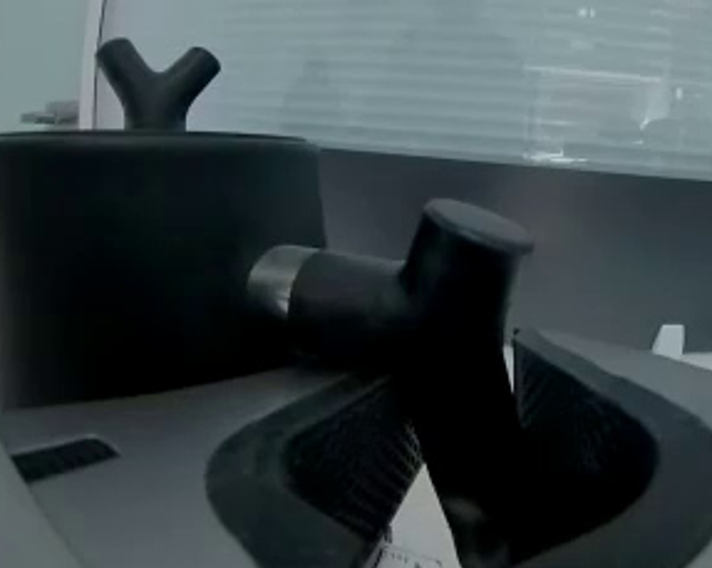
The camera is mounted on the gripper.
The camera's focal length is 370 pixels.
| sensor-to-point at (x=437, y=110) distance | 43.5 centimetres. |
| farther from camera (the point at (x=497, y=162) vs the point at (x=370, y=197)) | The point at (x=370, y=197). |
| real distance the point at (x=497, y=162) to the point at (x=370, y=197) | 16.7 centimetres. |
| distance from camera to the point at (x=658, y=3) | 26.7 centimetres. |
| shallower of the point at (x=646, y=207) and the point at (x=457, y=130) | The point at (x=646, y=207). |
